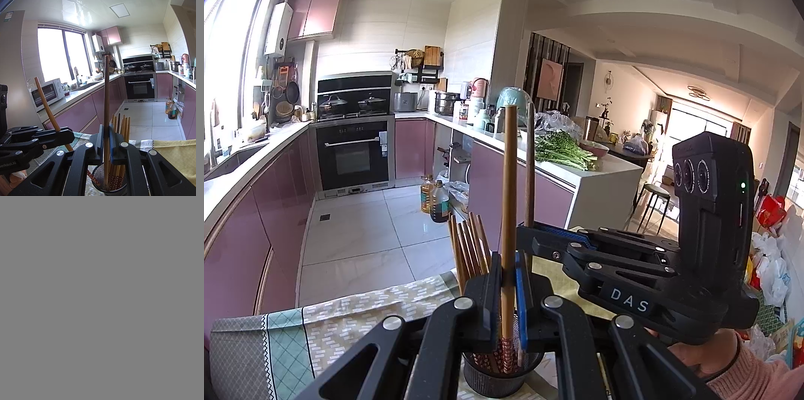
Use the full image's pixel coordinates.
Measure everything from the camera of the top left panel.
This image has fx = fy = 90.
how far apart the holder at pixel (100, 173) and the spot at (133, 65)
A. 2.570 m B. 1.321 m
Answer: A.
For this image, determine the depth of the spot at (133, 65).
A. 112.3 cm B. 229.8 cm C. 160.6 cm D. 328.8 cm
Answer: B.
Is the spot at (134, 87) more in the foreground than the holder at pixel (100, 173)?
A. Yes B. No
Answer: B.
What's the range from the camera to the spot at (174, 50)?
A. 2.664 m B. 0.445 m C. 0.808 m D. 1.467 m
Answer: D.
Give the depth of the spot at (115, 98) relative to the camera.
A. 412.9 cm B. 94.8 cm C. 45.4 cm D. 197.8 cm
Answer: D.
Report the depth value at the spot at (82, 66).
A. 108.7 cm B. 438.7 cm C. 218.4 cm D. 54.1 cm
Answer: C.
